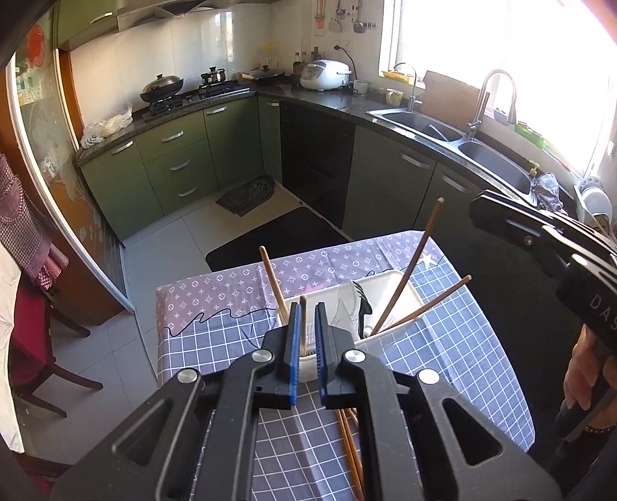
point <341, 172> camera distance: 45.7 inches
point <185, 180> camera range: 57.5 inches
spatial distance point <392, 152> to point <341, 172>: 14.0 inches
